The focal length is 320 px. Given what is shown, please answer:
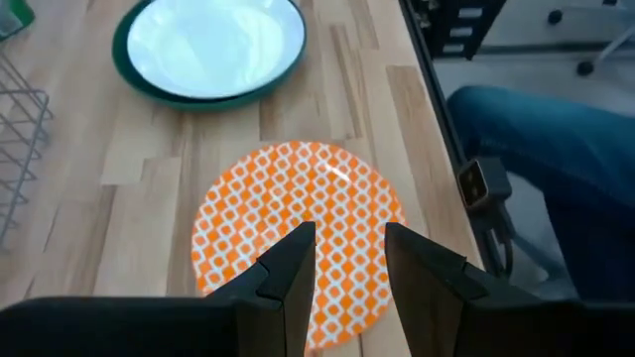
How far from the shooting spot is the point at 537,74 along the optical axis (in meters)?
1.64

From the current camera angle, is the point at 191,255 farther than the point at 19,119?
No

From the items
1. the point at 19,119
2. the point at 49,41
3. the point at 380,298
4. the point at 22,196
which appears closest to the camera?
the point at 380,298

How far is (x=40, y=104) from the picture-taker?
0.40 metres

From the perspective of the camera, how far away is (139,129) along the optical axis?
39.2 cm

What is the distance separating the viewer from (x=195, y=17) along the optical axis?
460 millimetres

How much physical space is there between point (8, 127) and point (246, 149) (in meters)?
0.29

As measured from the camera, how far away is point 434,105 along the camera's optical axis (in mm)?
427

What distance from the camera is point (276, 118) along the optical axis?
0.41m

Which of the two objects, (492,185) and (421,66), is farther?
(421,66)

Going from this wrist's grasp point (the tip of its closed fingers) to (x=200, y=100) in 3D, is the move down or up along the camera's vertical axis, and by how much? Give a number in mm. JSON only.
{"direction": "up", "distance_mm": 113}

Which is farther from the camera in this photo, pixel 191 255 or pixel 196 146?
pixel 196 146

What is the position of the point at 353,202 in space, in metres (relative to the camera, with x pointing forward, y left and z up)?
(0.347, -0.035, -0.023)

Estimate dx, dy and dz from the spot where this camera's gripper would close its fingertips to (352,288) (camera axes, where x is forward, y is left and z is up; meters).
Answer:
(0.197, -0.020, -0.082)

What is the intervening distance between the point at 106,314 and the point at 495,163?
13.93 inches

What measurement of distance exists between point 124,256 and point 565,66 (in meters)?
2.12

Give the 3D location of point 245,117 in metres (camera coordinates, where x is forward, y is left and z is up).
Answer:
(0.406, 0.095, 0.081)

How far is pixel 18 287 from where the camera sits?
30.3 centimetres

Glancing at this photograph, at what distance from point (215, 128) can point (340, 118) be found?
15.7cm

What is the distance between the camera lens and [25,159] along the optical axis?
346mm

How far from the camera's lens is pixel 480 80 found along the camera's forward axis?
160.7 cm

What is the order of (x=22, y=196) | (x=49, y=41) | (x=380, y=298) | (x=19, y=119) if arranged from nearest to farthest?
1. (x=380, y=298)
2. (x=22, y=196)
3. (x=19, y=119)
4. (x=49, y=41)

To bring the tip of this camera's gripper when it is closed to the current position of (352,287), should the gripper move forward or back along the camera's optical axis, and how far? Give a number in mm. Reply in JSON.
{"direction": "forward", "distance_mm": 197}

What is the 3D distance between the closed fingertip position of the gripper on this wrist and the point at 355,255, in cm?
22.2

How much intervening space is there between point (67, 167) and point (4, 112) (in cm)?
12.8

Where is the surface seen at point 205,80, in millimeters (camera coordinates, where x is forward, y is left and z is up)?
(413, 148, 130)

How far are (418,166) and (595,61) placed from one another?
76.44 inches
